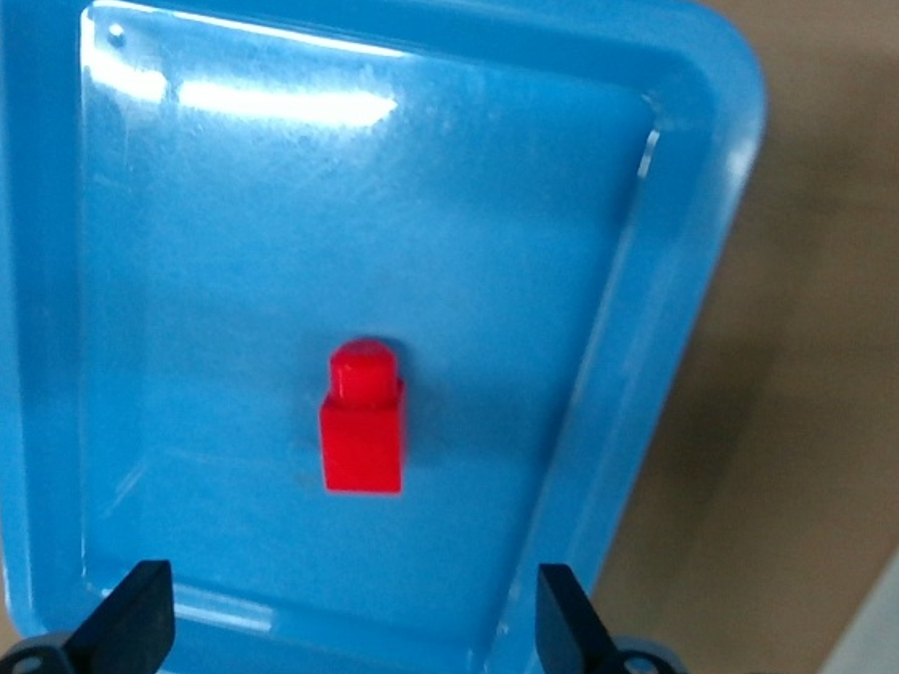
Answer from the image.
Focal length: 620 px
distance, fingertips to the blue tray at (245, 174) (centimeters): 16.3
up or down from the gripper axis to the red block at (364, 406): up
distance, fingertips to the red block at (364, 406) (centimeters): 9.1
